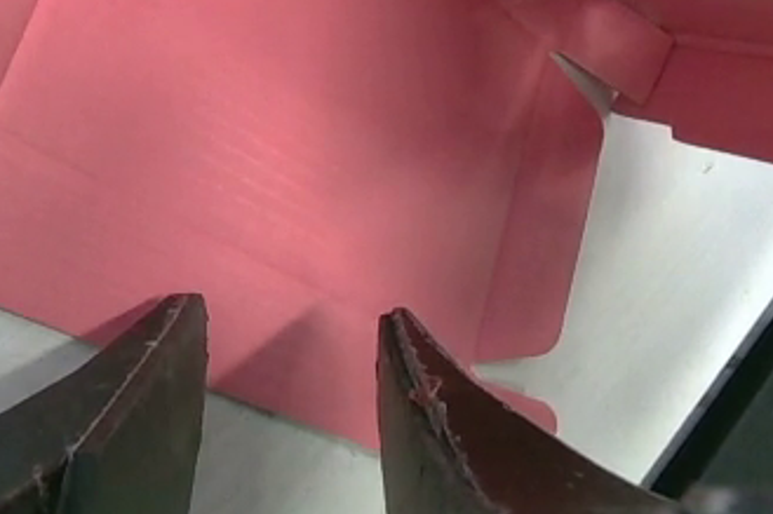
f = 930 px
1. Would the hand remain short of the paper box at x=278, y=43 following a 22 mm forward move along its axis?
Yep.
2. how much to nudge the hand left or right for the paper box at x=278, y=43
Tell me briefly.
Just about 3 mm left.
